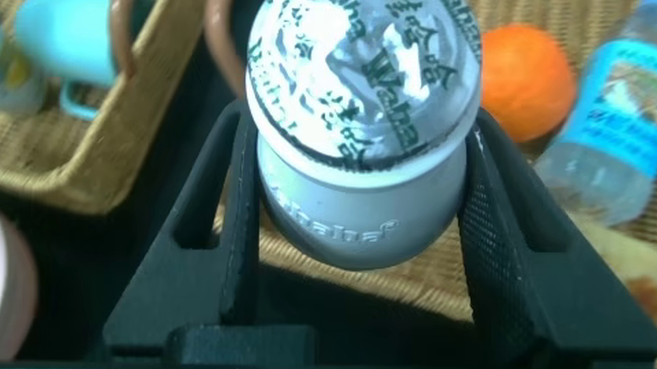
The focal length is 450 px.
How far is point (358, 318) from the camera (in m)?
0.29
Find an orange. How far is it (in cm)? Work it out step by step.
Pixel: (530, 80)
Edges: (529, 25), (529, 139)
Size in pixels = 139 − 25 = 114 px
Actual size ≈ 7.2 cm
Distance from the camera = focal length × actual size ÷ size in pixels = 450 × 7.2 ÷ 114 = 28.4 cm
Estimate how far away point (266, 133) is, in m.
0.07
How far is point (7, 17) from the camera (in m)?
0.43
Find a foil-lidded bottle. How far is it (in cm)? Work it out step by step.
Pixel: (365, 55)
Edges: (250, 106), (475, 114)
Size in pixels = √((475 − 250)² + (114 − 106)²) = 225 px
Actual size ≈ 3.7 cm
Distance from the camera = focal length × actual size ÷ size in pixels = 450 × 3.7 ÷ 225 = 7.4 cm
